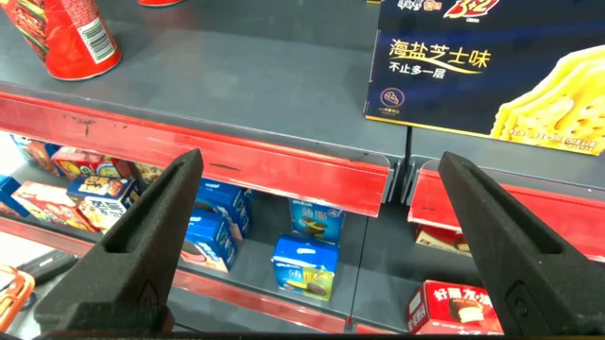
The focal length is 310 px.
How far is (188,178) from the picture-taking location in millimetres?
106

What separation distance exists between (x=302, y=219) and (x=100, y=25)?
0.422m

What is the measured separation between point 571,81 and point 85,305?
244 mm

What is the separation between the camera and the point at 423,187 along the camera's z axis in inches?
8.35

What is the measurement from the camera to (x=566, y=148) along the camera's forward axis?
0.208 meters

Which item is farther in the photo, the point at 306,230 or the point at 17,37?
the point at 306,230

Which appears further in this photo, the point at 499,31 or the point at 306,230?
the point at 306,230

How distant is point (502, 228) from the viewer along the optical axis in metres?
0.084

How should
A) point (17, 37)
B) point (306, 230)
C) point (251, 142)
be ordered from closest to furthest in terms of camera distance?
point (251, 142) < point (17, 37) < point (306, 230)

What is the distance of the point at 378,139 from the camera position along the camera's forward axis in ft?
0.755

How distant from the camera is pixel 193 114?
0.856 ft

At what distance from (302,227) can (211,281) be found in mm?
210

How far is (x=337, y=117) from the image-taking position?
9.82 inches

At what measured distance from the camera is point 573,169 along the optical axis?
0.659 feet

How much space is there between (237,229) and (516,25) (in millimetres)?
529

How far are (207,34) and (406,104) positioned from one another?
9.88 inches

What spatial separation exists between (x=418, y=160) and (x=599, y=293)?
0.156m

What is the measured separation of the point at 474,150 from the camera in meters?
0.216

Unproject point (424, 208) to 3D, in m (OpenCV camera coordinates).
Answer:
(0.088, 0.027, 0.218)

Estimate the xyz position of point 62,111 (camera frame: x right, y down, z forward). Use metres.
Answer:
(-0.217, -0.053, 0.278)

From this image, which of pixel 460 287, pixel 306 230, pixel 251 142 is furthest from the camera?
pixel 306 230

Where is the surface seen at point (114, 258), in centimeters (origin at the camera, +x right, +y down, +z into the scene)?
(-4.4, 2.1, 7.2)

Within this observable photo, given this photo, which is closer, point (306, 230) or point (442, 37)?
point (442, 37)
